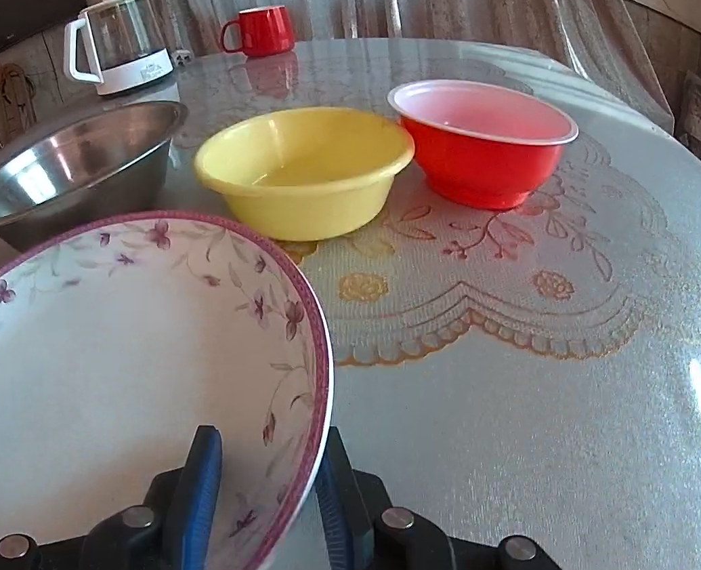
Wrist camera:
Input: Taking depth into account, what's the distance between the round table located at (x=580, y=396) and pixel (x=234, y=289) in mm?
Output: 147 millimetres
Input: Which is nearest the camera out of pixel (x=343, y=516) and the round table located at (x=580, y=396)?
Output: Pixel (x=343, y=516)
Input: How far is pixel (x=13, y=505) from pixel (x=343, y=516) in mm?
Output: 126 millimetres
